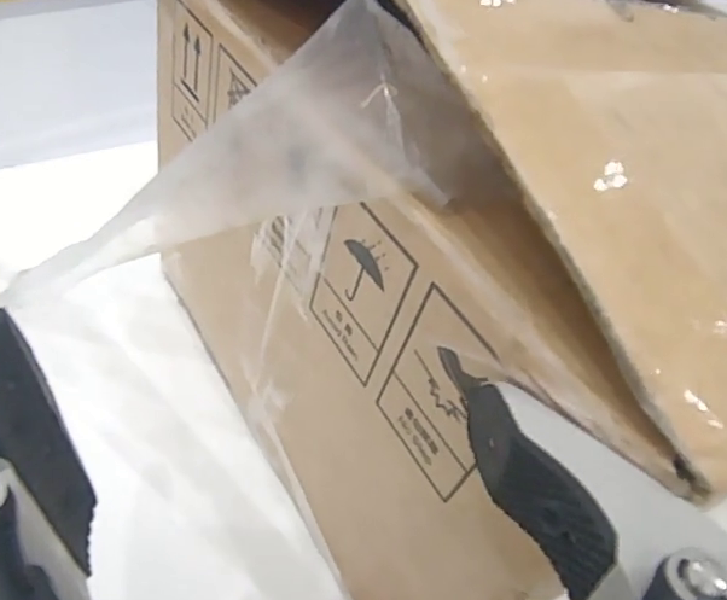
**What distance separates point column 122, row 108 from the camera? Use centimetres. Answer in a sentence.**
It's roughly 152.0 centimeters from the lens.

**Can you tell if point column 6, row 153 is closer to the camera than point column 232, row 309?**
No.

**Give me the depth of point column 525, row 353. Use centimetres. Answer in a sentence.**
I'd say 11.6 centimeters.

